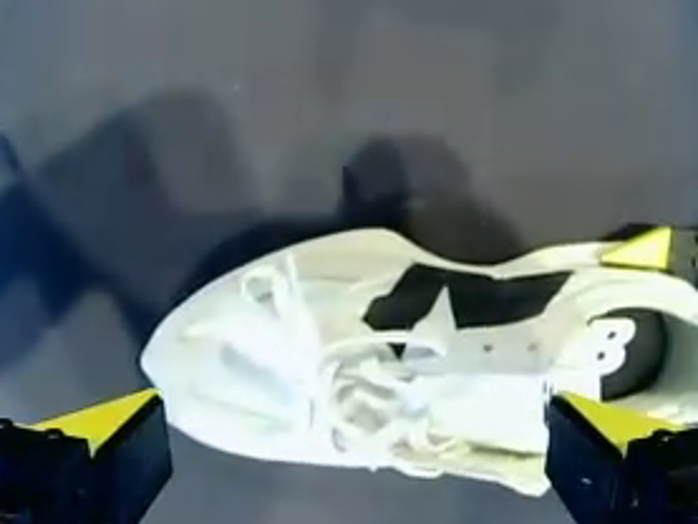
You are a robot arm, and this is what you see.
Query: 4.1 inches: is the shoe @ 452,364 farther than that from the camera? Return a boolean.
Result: True
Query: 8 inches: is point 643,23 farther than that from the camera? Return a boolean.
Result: True
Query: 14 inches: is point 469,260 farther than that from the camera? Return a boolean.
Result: False
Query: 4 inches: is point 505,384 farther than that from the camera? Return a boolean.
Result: True
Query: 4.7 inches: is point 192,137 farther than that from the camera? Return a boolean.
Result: True
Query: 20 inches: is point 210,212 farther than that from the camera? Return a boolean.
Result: False
